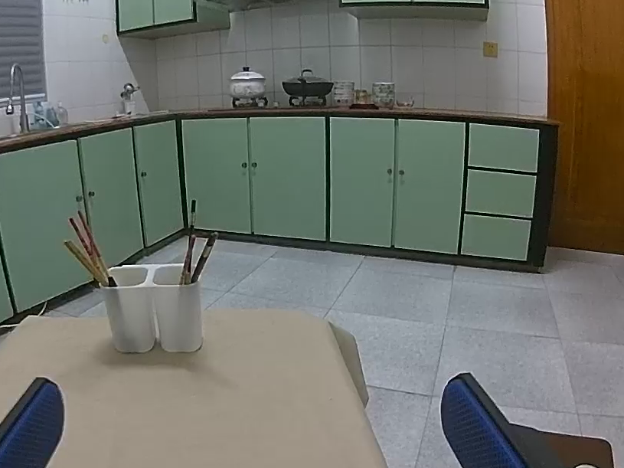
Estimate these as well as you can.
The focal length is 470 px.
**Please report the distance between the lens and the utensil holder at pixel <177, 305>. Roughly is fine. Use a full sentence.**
The utensil holder at pixel <177, 305> is at a depth of 70 cm.

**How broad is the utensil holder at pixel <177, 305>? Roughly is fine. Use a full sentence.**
The utensil holder at pixel <177, 305> measures 7 cm across.

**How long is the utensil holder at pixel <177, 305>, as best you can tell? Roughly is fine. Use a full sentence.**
Based on the photo, the length of the utensil holder at pixel <177, 305> is estimated at 14 cm.

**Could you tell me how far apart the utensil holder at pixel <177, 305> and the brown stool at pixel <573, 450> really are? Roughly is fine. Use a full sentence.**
Between the utensil holder at pixel <177, 305> and the brown stool at pixel <573, 450>, the distance is 85 cm.

